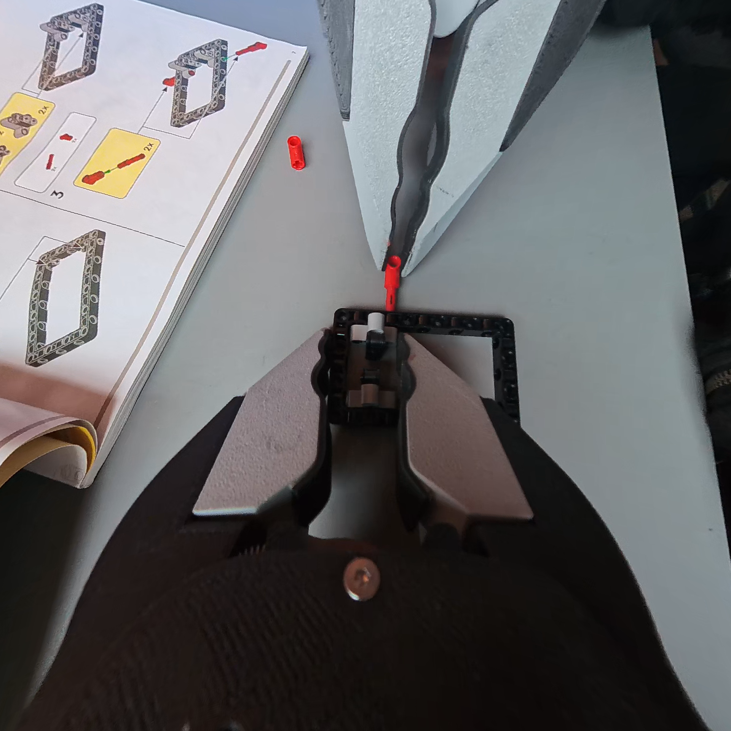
Query: Depth estimate for the pale grey matte tabletop at 554,237, please. Roughly is fine.
Result: 7 inches
Query: Depth estimate for the point at 339,280, please. Roughly is fine.
Result: 6 inches
Query: Depth estimate for the spare short red plastic bush at 295,152, please. Roughly is fine.
Result: 7 inches
Query: Depth estimate for the point at 188,288, please. Roughly is fine.
Result: 6 inches
Query: Depth estimate for the point at 620,282, please. Roughly is fine.
Result: 7 inches
Query: Depth estimate for the point at 45,262, please. Roughly is fine.
Result: 6 inches
Query: Estimate the real-world distance between the spare short red plastic bush at 295,152 and the pale grey matte tabletop at 554,237. Roughly is fine.
Result: 6 inches
Query: Tell me the distance from the viewpoint to the point at 672,568. Roughly is fine.
Result: 5 inches
